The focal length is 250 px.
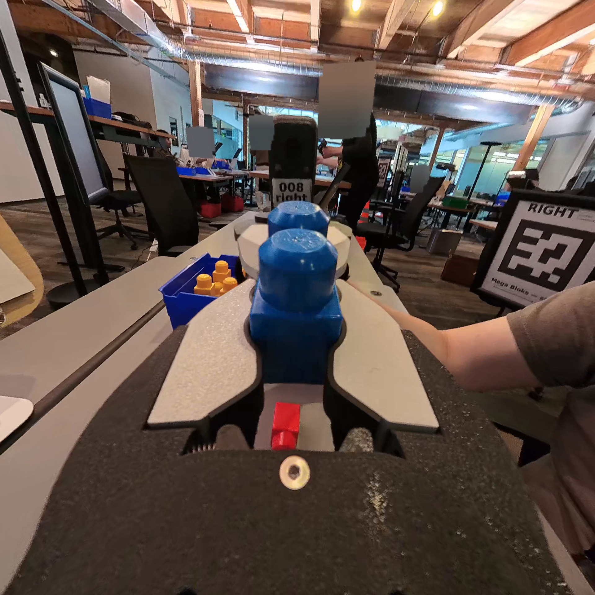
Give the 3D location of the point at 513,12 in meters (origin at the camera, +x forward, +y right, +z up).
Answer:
(3.693, 3.198, 4.216)

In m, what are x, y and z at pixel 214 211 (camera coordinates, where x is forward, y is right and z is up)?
(4.577, -1.526, 1.577)

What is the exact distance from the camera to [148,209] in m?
1.168

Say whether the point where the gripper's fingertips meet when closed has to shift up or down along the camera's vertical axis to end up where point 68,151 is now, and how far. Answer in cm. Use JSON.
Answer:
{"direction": "up", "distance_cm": 37.0}

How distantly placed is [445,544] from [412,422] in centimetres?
2.4

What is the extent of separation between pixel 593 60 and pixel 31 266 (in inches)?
303.66

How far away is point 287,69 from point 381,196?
12.325 ft

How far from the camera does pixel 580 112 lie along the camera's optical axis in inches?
196.25

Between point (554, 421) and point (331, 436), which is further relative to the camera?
point (554, 421)

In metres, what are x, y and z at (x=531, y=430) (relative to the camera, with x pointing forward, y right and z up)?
(0.493, 0.461, -0.263)

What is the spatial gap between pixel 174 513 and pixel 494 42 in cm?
732.0

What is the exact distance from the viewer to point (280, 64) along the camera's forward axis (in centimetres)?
470.4

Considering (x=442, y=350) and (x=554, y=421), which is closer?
(x=442, y=350)

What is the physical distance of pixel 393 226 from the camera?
7.188 feet

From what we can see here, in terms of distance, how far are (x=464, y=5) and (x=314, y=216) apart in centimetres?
626.6

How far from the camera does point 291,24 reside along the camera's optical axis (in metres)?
4.635

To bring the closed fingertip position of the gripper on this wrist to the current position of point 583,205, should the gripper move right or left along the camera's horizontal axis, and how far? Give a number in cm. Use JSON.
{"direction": "right", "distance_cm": 64.5}

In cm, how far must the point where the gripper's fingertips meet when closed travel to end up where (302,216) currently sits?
5.0

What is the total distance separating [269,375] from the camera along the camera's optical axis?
0.329 ft

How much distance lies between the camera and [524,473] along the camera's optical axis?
0.369 meters

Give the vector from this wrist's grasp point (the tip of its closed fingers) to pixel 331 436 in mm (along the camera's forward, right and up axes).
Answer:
(176, 44, -186)

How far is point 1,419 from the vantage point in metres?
0.286

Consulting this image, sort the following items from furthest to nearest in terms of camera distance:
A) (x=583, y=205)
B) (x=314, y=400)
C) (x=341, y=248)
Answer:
(x=583, y=205), (x=314, y=400), (x=341, y=248)

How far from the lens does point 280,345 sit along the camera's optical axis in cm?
9.1

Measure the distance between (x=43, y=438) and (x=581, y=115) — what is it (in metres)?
8.449

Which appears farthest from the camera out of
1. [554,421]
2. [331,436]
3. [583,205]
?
[583,205]

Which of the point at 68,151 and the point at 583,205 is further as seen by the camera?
the point at 68,151
